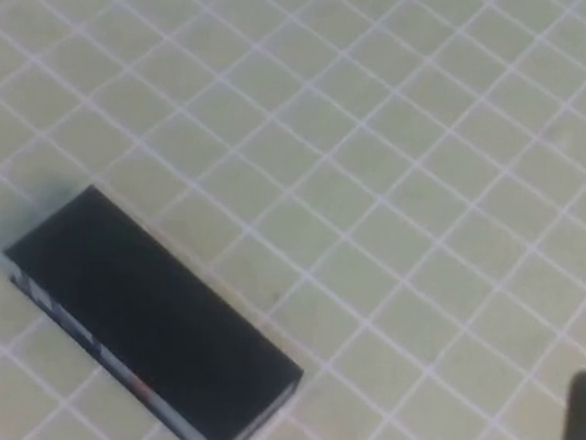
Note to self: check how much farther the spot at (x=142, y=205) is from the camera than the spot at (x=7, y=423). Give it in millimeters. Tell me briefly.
Measured from the camera, the spot at (x=142, y=205) sits behind the spot at (x=7, y=423) by 85 millimetres.
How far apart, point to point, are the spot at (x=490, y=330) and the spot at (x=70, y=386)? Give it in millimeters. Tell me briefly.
The straight-line distance between the spot at (x=490, y=330) and the spot at (x=70, y=386) is 259 millimetres.
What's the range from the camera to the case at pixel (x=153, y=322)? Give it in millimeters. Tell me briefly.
Seen from the camera, the case at pixel (x=153, y=322) lies at a depth of 526 millimetres.
